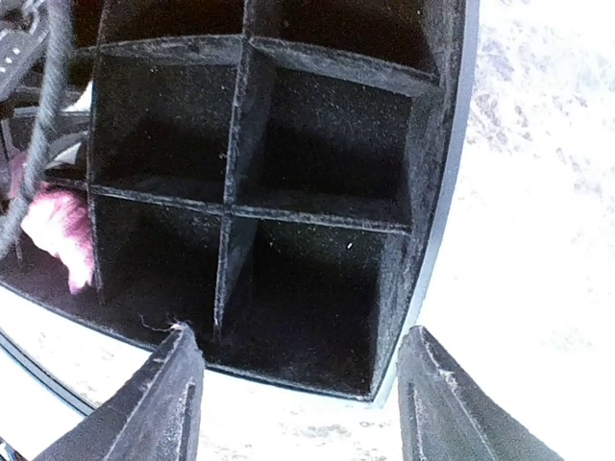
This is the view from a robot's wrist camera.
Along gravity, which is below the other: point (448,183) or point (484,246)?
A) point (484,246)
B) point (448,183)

A

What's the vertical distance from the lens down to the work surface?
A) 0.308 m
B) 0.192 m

B

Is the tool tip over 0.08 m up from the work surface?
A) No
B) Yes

B

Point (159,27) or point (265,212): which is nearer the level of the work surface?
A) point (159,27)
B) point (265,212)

A

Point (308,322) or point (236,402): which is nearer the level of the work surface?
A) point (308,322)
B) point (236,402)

B

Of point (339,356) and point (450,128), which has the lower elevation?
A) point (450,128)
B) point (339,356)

B

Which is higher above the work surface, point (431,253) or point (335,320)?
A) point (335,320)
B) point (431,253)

B

